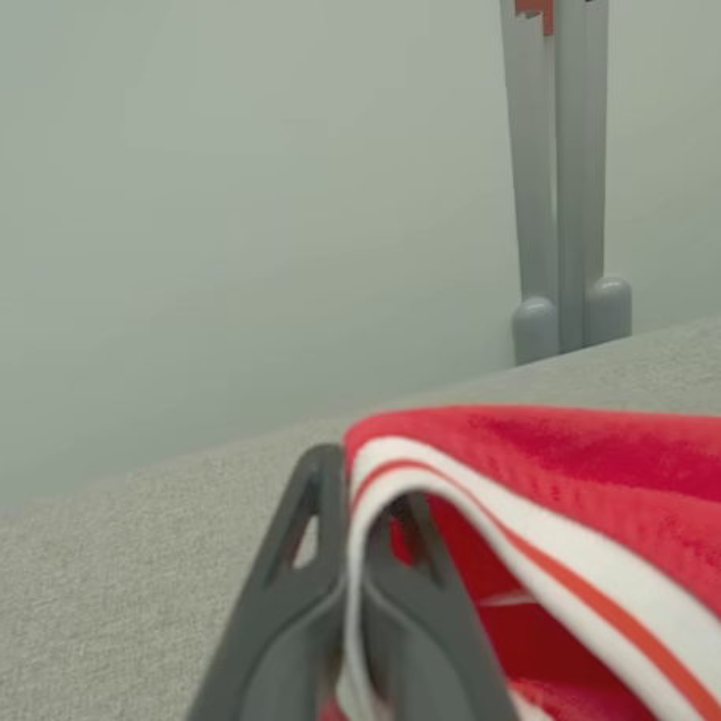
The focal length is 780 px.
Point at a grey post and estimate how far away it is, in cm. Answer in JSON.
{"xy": [560, 122], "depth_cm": 59.3}
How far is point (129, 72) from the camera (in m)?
0.521
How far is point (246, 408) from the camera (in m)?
0.684
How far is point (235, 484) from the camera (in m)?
0.348
